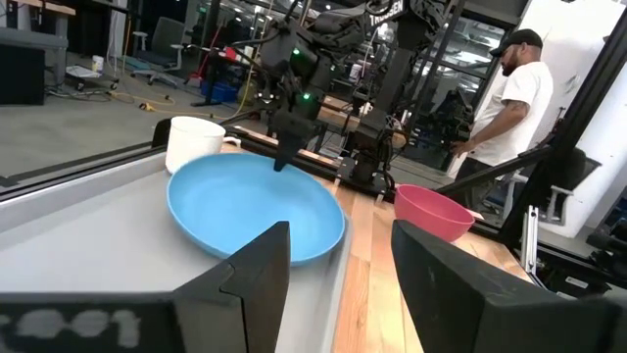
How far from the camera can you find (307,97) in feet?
1.673

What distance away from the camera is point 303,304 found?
0.352 metres

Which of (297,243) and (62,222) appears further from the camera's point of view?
(297,243)

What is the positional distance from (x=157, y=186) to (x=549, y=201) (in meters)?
0.793

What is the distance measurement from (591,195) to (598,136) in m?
0.572

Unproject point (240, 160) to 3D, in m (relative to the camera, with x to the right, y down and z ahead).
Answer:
(-0.131, -0.034, 0.550)

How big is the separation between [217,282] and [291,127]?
0.428 metres

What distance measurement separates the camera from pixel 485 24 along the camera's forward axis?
367.9 centimetres

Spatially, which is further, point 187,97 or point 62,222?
point 187,97

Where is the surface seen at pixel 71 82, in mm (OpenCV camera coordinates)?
(-2609, -1032, 3338)

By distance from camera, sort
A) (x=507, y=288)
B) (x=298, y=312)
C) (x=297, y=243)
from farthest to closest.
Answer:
1. (x=297, y=243)
2. (x=298, y=312)
3. (x=507, y=288)

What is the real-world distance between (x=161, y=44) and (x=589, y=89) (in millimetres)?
4678

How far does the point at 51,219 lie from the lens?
0.351m

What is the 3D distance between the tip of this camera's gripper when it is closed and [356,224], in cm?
49.2

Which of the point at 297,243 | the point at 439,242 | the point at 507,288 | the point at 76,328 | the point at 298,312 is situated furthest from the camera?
the point at 297,243

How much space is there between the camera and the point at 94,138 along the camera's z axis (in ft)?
7.995

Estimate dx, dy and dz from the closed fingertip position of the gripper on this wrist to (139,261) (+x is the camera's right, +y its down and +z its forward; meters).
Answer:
(-0.198, 0.067, 0.225)

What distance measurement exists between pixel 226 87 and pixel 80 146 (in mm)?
1992

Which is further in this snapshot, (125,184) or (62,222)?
(125,184)

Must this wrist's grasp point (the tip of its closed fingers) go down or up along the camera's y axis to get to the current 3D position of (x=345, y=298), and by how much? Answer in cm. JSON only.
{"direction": "down", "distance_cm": 12.5}

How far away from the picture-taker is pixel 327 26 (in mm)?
499

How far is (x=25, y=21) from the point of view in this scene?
2.682 metres

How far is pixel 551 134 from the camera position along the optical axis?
66.9 centimetres

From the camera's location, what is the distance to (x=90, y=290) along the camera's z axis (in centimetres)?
28.1

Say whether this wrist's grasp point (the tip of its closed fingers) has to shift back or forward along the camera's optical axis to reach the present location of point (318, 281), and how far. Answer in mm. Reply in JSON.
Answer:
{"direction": "forward", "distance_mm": 287}

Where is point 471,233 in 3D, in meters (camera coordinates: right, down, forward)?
(0.364, 0.126, 0.740)

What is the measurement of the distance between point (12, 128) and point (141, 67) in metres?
2.391
